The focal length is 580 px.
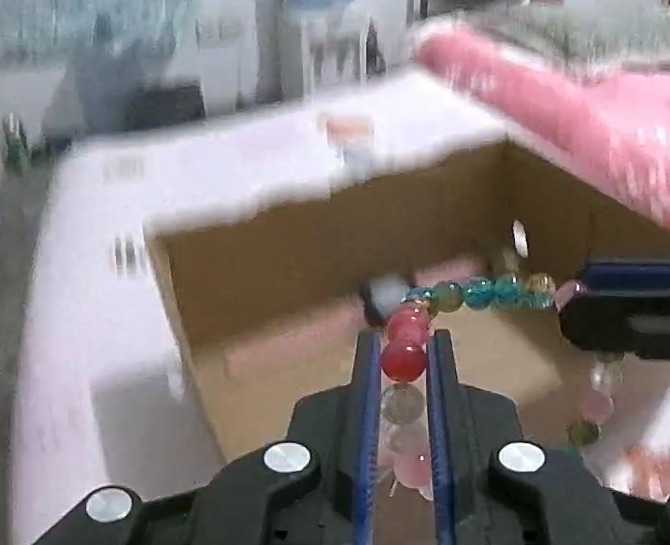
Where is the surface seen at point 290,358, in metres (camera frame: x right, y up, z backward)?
(-0.033, -0.063, -0.415)

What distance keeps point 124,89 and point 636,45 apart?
64.20 inches

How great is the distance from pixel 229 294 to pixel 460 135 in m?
0.416

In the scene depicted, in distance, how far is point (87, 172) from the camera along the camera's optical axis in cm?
68.3

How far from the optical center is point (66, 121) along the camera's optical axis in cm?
185.4

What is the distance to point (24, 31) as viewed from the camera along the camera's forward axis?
163.6 cm

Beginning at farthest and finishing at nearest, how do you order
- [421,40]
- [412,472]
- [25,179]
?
[25,179], [421,40], [412,472]

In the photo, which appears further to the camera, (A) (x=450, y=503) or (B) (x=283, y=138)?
(B) (x=283, y=138)

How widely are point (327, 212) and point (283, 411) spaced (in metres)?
0.143

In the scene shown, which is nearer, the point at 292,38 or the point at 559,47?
the point at 559,47

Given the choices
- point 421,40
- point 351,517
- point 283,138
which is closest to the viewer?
point 351,517

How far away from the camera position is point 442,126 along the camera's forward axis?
0.711 m

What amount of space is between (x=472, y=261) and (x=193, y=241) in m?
0.242

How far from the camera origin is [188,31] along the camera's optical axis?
6.144 feet

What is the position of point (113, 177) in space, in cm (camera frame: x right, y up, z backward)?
(-27.4, 11.0, -66.5)

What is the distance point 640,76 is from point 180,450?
2.802 ft

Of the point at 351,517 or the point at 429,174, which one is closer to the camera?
the point at 351,517

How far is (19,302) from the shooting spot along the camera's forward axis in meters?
1.198

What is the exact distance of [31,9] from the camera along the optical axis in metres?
1.610

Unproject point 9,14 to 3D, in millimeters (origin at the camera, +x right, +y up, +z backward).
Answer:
(-1136, 824, -1585)

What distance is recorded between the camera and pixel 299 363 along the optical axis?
1.349ft

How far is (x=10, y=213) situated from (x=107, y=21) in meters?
0.744

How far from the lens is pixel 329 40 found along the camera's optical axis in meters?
1.874
